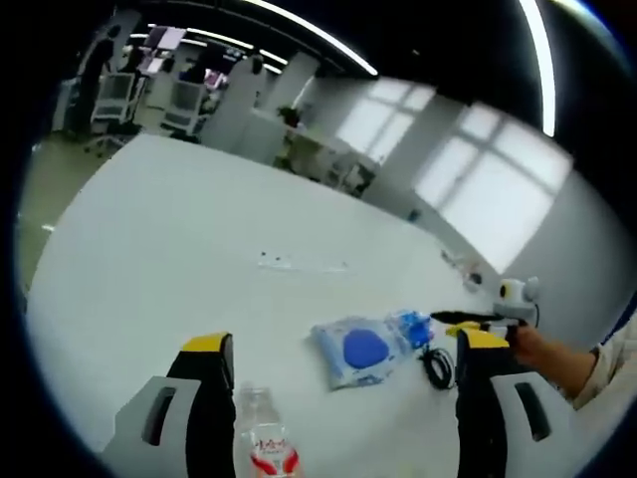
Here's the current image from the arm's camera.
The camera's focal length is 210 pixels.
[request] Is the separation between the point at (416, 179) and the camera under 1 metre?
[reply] no
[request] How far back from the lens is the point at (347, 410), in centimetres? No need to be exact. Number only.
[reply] 24
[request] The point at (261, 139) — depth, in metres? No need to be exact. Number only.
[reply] 1.08
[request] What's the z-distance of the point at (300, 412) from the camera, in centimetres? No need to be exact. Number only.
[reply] 21
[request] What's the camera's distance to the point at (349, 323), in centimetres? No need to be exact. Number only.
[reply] 38
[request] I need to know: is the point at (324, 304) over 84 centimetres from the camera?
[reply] no
